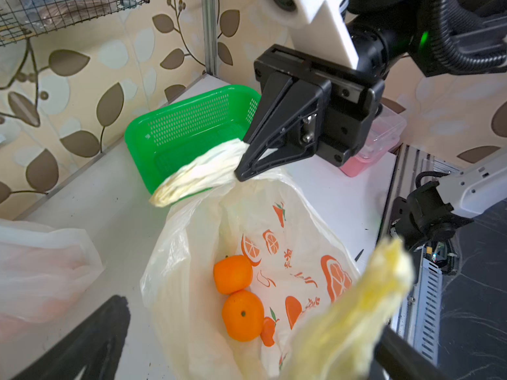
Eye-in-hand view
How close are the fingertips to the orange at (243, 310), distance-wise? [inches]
9.6 inches
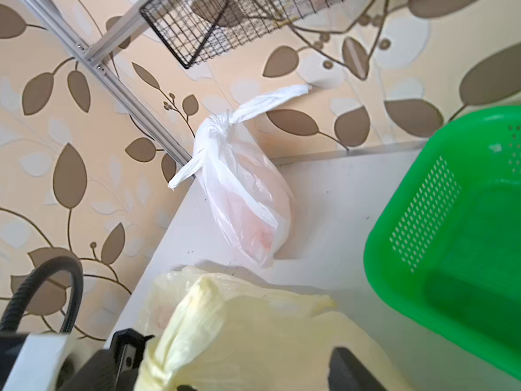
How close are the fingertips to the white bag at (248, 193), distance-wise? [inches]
16.4 inches
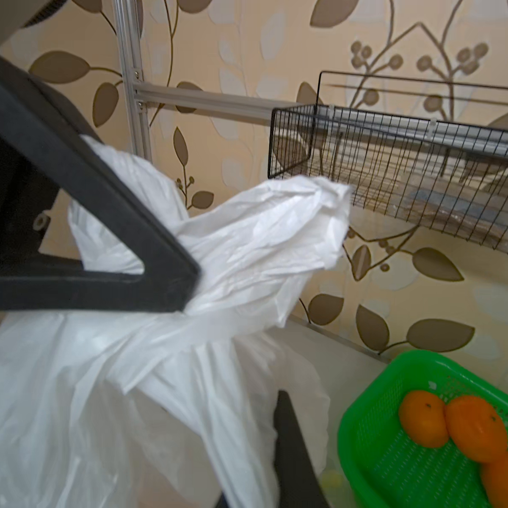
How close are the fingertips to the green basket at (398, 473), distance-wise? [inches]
17.4 inches
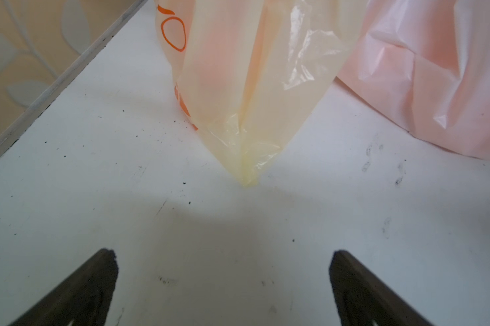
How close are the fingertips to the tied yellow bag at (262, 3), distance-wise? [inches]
4.7 inches
